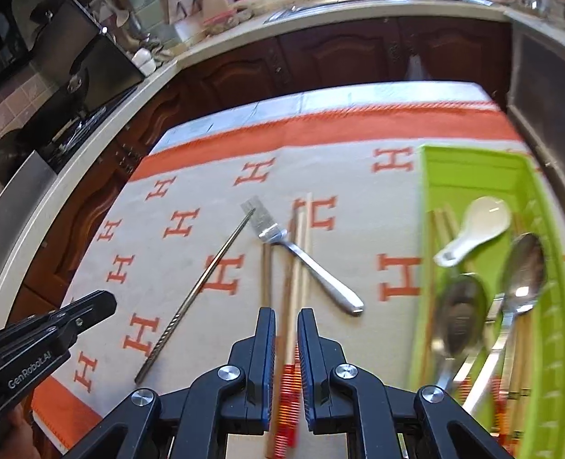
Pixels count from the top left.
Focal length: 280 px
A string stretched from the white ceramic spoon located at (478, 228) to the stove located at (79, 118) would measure 0.985 m.
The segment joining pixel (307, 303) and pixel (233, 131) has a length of 0.350 m.
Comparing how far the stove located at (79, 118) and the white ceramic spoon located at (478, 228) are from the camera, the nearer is the white ceramic spoon.
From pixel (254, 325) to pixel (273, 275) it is 0.049 m.
